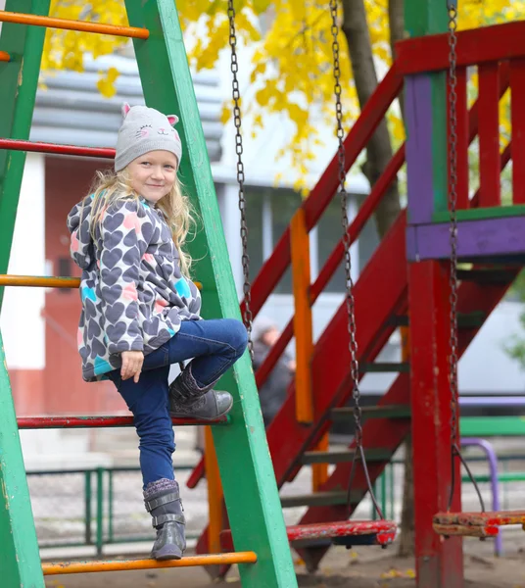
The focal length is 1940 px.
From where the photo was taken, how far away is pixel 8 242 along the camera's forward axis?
274 inches

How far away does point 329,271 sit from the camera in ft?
36.9

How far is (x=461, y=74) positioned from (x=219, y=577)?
4.15 m

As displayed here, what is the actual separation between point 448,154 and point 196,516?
10.3 metres

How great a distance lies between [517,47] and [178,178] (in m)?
3.46

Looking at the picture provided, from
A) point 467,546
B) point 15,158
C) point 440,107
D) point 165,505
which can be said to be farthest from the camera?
point 467,546

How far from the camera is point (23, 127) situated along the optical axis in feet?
22.5

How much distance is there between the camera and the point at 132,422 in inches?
221

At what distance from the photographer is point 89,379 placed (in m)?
5.74

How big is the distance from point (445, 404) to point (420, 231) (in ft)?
2.84

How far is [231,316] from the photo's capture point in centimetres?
592

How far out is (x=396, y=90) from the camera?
35.3 ft

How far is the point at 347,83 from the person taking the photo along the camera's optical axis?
18.2 metres

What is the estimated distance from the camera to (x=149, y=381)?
5711 mm

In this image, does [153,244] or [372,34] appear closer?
[153,244]

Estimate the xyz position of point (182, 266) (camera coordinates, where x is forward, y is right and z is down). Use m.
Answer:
(5.90, -0.24, -0.09)

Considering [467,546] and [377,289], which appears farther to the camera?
[467,546]

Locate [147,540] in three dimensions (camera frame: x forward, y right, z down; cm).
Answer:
(1610, -96, 205)

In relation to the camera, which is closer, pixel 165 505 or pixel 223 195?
pixel 165 505

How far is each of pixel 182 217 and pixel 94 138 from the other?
73.9ft

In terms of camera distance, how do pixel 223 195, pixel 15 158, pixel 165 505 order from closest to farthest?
1. pixel 165 505
2. pixel 15 158
3. pixel 223 195

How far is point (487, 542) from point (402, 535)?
254cm

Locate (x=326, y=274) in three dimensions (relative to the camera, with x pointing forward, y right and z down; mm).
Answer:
(11175, 370, -110)
